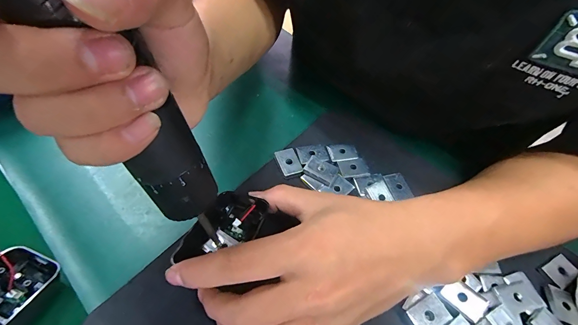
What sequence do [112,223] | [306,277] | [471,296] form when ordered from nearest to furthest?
[306,277] → [471,296] → [112,223]

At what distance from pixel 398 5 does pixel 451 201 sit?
5.62 inches

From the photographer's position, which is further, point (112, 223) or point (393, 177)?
point (393, 177)

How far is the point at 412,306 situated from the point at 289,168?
143mm

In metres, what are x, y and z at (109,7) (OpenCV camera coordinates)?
(-0.053, -0.046, 0.090)

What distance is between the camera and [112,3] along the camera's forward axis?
0.090 metres

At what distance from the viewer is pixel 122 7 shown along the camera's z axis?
0.092m

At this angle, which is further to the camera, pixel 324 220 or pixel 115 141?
pixel 324 220

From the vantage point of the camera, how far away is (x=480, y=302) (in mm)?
213

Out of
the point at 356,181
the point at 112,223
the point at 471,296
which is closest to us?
the point at 471,296

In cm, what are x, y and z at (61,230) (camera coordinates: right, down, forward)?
(-17.2, 5.1, 22.9)

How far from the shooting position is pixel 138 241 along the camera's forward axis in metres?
0.232

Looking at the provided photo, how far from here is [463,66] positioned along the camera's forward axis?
0.715ft

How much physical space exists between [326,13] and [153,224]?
0.224 m

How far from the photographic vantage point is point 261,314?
16.8 cm

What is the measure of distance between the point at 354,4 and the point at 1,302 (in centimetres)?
32.4

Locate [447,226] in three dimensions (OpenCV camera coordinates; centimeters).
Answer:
(9.9, 3.9, 18.7)

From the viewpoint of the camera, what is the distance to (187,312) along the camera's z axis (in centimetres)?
20.5

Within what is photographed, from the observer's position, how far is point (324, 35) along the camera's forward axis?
10.67 inches

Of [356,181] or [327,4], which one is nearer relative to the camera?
[327,4]

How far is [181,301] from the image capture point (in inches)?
8.21

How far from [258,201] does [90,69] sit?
0.494 ft

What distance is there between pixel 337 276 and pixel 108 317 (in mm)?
150
